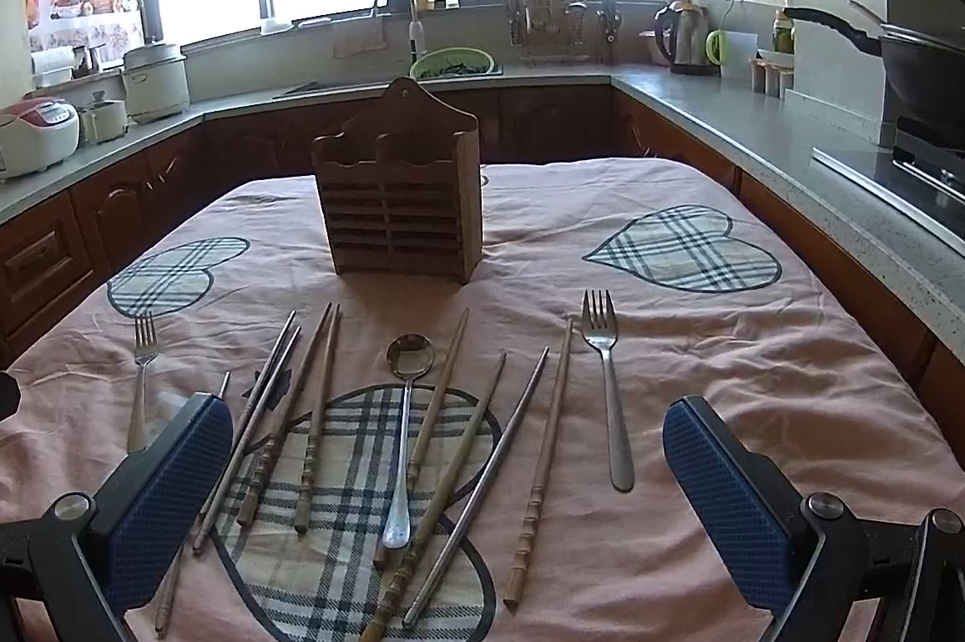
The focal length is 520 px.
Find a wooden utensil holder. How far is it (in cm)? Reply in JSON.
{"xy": [401, 193], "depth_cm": 44.3}
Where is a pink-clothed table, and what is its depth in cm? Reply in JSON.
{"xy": [812, 385], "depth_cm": 26.6}
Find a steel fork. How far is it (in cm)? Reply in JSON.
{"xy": [142, 385], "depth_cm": 34.4}
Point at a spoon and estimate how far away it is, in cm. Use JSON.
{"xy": [407, 427], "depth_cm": 29.2}
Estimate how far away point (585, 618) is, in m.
0.172
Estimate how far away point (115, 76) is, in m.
1.701
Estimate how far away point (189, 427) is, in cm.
8.9
